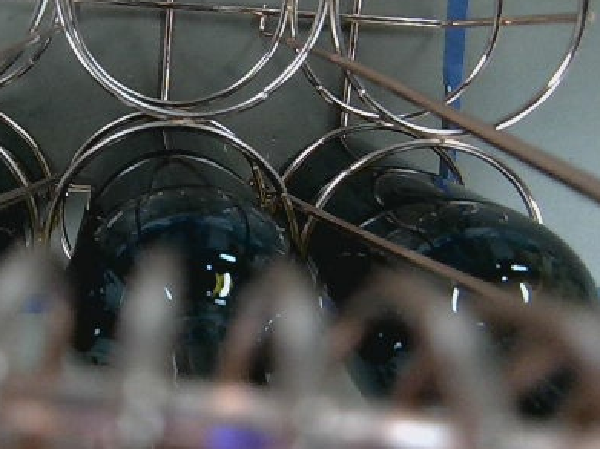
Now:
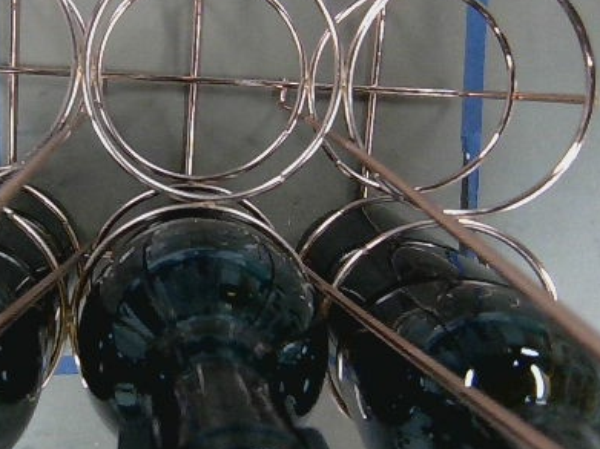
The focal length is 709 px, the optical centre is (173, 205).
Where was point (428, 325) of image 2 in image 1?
[413, 244]
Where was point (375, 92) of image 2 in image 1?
[357, 21]
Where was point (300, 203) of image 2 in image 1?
[277, 137]
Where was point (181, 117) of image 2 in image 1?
[157, 45]
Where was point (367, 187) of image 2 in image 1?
[348, 114]
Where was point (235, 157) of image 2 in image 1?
[212, 84]
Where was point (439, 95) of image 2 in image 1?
[422, 25]
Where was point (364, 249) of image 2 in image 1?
[347, 170]
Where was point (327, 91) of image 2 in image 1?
[308, 18]
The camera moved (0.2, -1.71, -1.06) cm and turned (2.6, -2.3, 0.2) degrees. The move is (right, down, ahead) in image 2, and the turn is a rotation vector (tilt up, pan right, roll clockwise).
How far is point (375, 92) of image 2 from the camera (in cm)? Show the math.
In image 1: (357, 21)
Lens distortion: small
Without the rotation = (357, 21) rotated by (-2.6, 2.3, -0.2) degrees = (385, 52)
Disparity in y = 52 - 92 = -40 px
Pixels from centre = 52 - 205 = -153 px
Depth = (focal length * move down - pixels from centre * move ahead) / disparity = (709 * (-1.71) - (-153) * (-1.06)) / (-40) = (-1212.39 - 162.18) / (-40) = -1374.57 / (-40) = 34.4 cm
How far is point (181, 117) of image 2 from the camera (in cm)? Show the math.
In image 1: (157, 45)
Lens distortion: small
Without the rotation = (157, 45) rotated by (-2.6, 2.3, -0.2) degrees = (185, 79)
Disparity in y = 79 - 117 = -38 px
Pixels from centre = 79 - 205 = -126 px
Depth = (focal length * move down - pixels from centre * move ahead) / disparity = (709 * (-1.71) - (-126) * (-1.06)) / (-38) = (-1212.39 - 133.56) / (-38) = -1345.95 / (-38) = 35.4 cm
